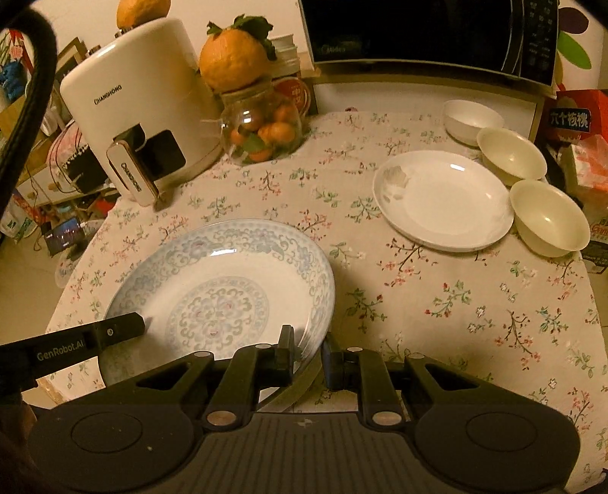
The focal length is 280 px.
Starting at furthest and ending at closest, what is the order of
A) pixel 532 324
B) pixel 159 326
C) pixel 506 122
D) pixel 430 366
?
pixel 506 122
pixel 532 324
pixel 159 326
pixel 430 366

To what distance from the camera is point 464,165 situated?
0.32 metres

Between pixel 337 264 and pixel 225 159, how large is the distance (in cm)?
30.5

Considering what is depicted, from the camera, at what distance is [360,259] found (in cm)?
28.6

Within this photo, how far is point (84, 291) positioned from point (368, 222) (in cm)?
43.7

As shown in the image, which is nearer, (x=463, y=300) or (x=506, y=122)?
(x=463, y=300)

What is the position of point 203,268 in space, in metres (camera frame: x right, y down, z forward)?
(-0.079, 0.001, 0.208)

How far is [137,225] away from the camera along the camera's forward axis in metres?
0.40

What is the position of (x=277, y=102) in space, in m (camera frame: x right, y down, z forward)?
(-0.044, -0.257, 0.384)

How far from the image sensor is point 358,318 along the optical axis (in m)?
0.25

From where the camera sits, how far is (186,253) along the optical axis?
20.9 centimetres

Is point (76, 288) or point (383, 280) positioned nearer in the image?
point (383, 280)

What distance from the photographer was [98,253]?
0.39 m

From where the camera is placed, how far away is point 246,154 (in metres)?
0.41

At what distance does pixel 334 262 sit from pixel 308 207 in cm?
9.1

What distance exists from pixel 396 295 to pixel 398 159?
0.19m

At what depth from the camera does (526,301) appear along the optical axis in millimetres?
219

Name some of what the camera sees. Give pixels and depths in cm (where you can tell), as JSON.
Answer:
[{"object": "microwave", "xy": [429, 34]}, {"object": "large blue-patterned plate", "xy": [220, 281], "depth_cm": 19.9}, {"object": "table", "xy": [474, 323], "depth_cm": 22.1}, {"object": "air fryer", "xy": [133, 113], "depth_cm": 31.4}, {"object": "plain white plate", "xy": [442, 200], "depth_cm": 31.2}, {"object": "white bowl", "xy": [473, 119], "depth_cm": 38.6}]
